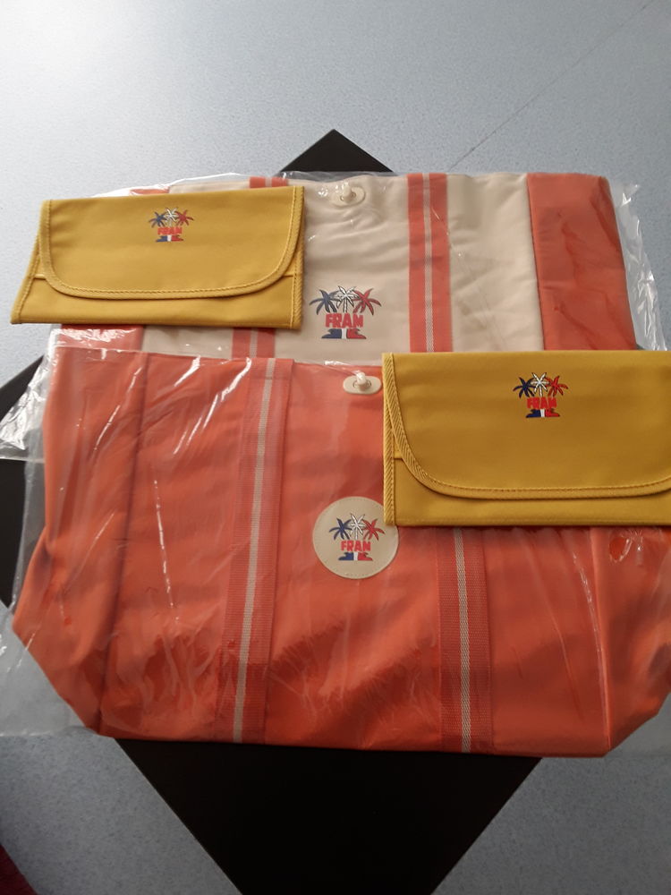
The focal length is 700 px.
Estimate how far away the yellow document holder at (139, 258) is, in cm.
64.7
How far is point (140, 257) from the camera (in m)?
0.640
